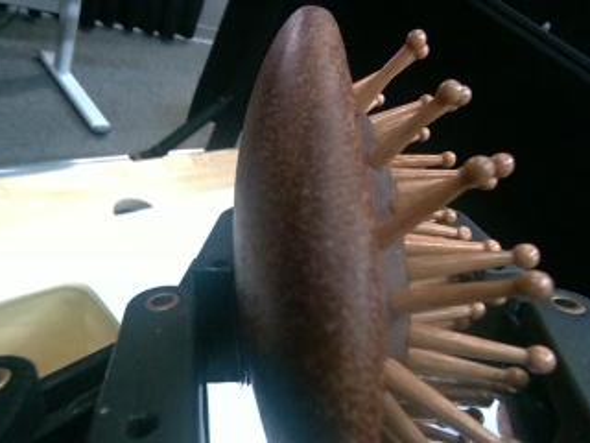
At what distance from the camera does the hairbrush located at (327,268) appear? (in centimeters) The distance from the camera to the hairbrush located at (327,268) is 5.8 centimeters.
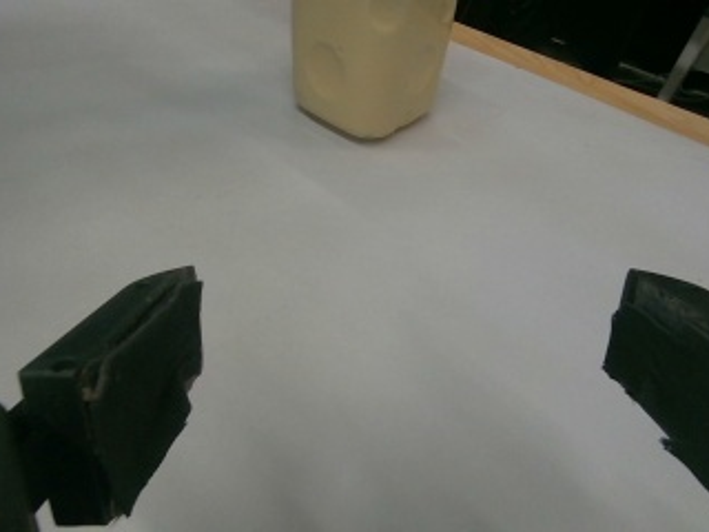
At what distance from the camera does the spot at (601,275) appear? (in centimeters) The distance from the camera to the spot at (601,275) is 24.8 centimeters.
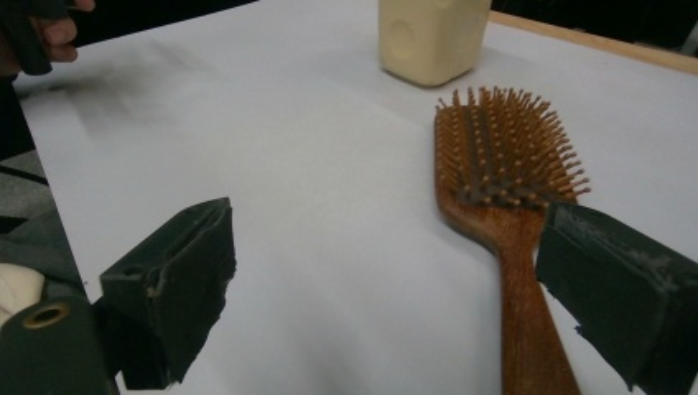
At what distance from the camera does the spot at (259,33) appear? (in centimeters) The distance from the camera to the spot at (259,33) is 47.1 centimeters.
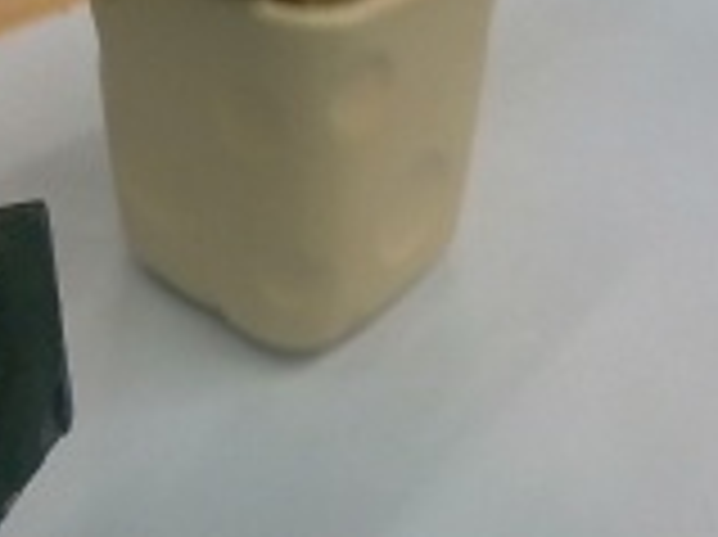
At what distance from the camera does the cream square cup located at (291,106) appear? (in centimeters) The distance from the camera to the cream square cup located at (291,106) is 21.3 centimeters.
